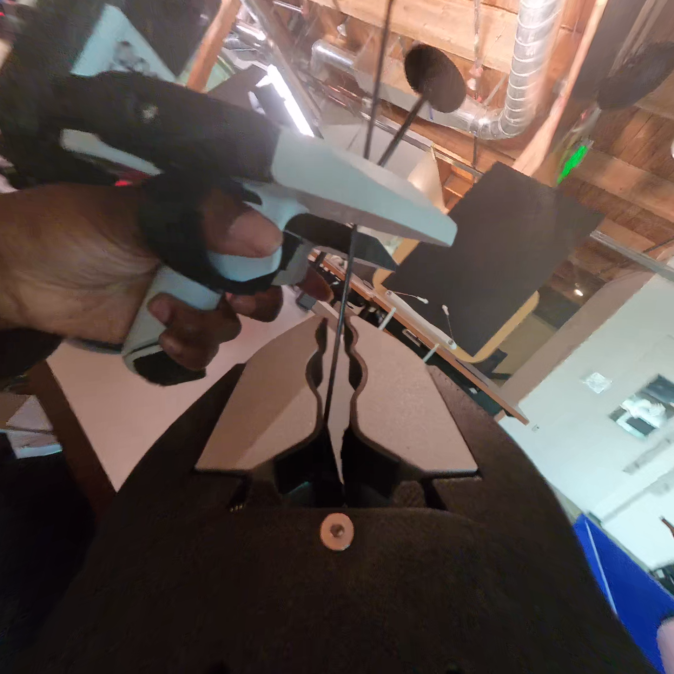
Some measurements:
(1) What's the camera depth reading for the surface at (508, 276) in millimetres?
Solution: Roughly 657 millimetres.
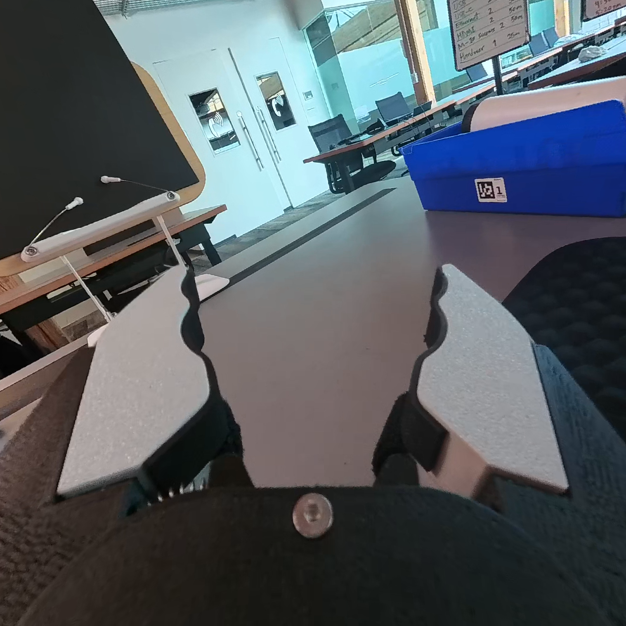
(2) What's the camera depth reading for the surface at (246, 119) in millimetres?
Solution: Roughly 4699 millimetres.
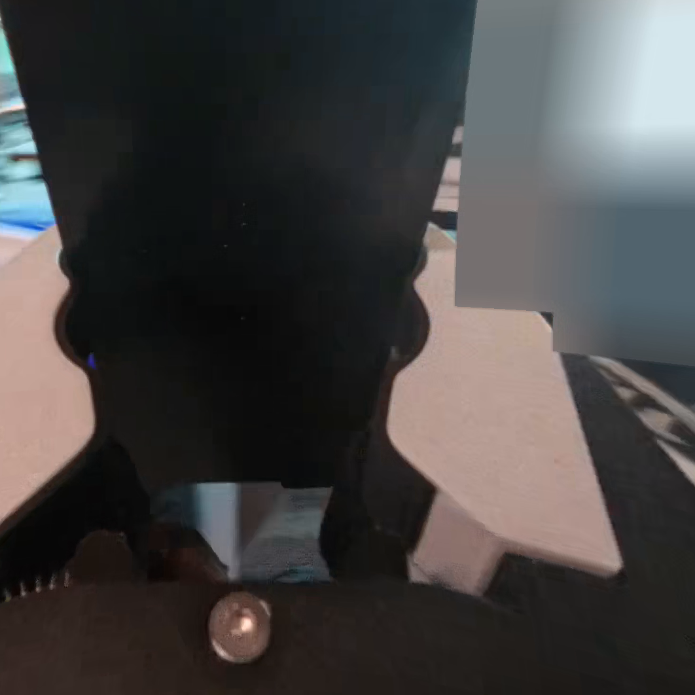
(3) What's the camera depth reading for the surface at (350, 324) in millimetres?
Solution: Roughly 114 millimetres.
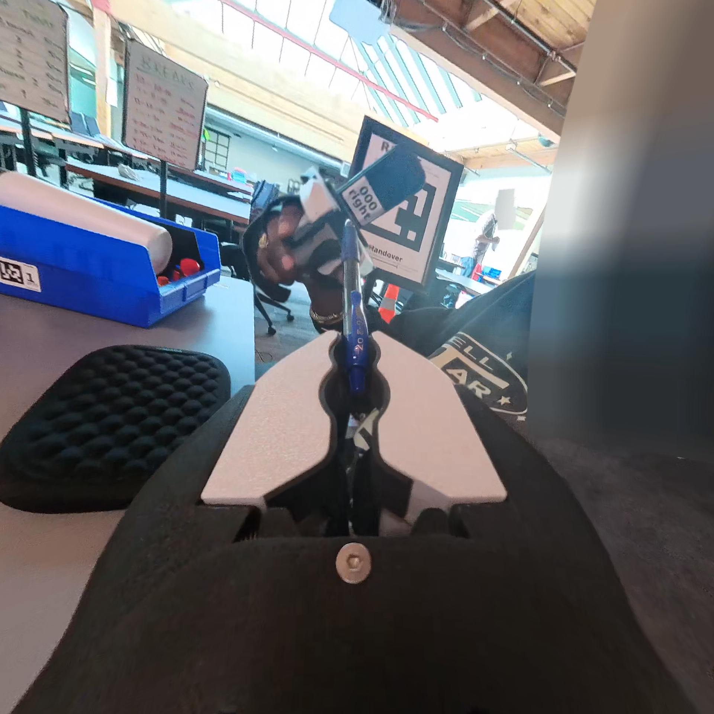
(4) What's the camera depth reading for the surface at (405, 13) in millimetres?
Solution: Roughly 3142 millimetres.
